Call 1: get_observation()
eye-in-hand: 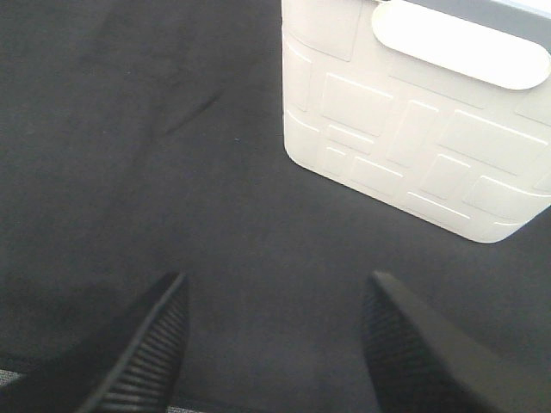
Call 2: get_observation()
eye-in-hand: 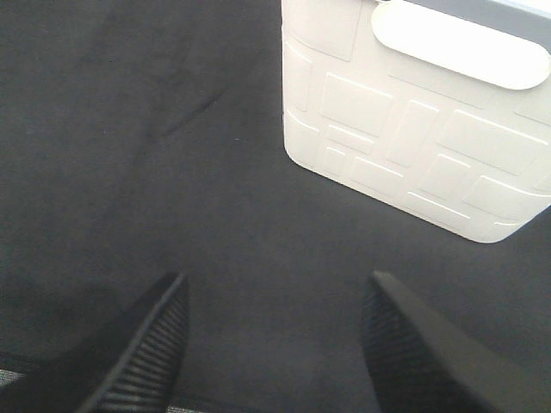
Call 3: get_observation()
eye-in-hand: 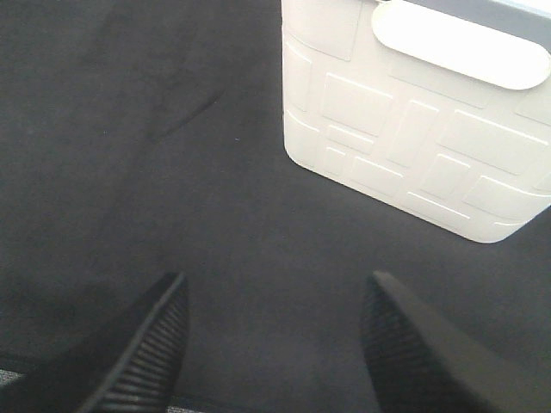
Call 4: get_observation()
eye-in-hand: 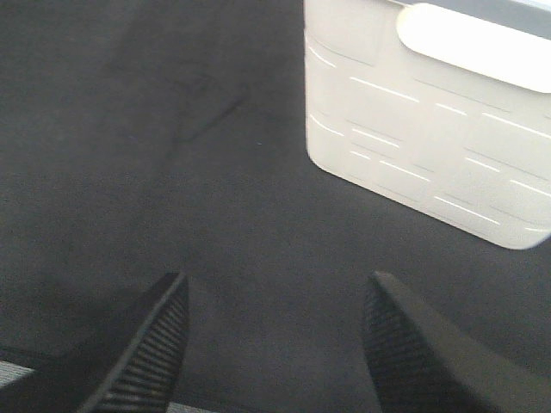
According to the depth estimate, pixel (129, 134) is 0.436 metres from the camera.
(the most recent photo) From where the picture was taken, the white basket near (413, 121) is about 0.284 metres away.
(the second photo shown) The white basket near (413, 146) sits 0.296 metres from the camera.
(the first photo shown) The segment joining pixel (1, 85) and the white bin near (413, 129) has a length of 0.416 metres.
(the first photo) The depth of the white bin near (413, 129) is 0.283 metres.
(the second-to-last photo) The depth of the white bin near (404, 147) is 0.302 metres.
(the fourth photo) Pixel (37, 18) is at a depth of 0.533 metres.
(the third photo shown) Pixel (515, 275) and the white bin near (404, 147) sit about 0.159 metres from each other.
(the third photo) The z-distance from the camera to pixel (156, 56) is 0.485 metres.
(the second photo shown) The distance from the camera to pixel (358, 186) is 0.382 metres.
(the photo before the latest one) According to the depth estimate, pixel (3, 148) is 0.408 metres from the camera.
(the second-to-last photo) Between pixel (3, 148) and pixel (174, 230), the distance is 0.188 metres.
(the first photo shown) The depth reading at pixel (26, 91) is 0.448 metres.
